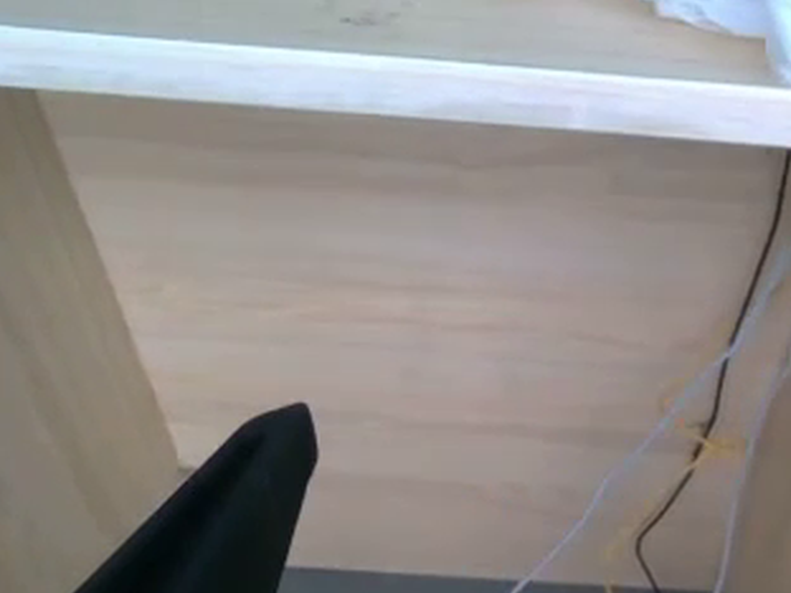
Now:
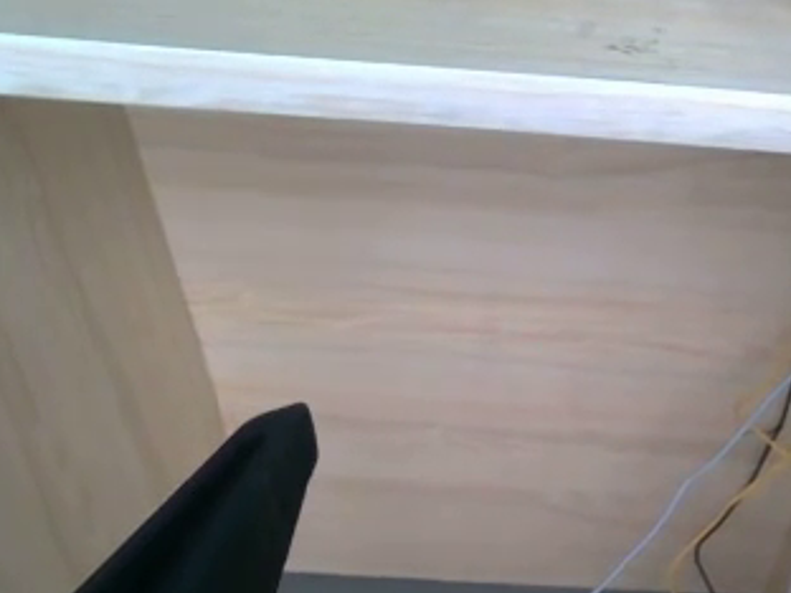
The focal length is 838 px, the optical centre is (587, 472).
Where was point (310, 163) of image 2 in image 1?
[225, 153]
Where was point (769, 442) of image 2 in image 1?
[700, 435]
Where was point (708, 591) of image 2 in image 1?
[651, 585]
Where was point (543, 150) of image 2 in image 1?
[456, 141]
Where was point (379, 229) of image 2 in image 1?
[298, 219]
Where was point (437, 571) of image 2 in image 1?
[383, 563]
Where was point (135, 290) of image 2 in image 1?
[53, 278]
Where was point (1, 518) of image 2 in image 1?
out of view
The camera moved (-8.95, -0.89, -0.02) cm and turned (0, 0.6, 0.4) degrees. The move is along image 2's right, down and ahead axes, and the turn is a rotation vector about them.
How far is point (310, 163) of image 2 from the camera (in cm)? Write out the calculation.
In image 1: (225, 153)
Lens distortion: small
Corrected for the turn = (225, 153) rotated by (0, -0.6, -0.4) degrees = (212, 154)
Disparity in x = 212 − 310 = -98 px
Pixels from centre = 212 − 587 = -375 px
Depth = (focal length × move right − pixels from centre × move ahead) ÷ disparity = (838 × (-8.95) − (-375) × (-0.02)) ÷ (-98) = (-7500.1 − 7.5) ÷ (-98) = -7507.6 ÷ (-98) = 76.6 cm
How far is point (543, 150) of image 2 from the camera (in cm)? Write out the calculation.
In image 1: (456, 141)
Lens distortion: small
Corrected for the turn = (456, 141) rotated by (0, -0.6, -0.4) degrees = (445, 141)
Disparity in x = 445 − 543 = -98 px
Pixels from centre = 445 − 587 = -142 px
Depth = (focal length × move right − pixels from centre × move ahead) ÷ disparity = (838 × (-8.95) − (-142) × (-0.02)) ÷ (-98) = (-7500.1 − 2.84) ÷ (-98) = -7502.94 ÷ (-98) = 76.6 cm
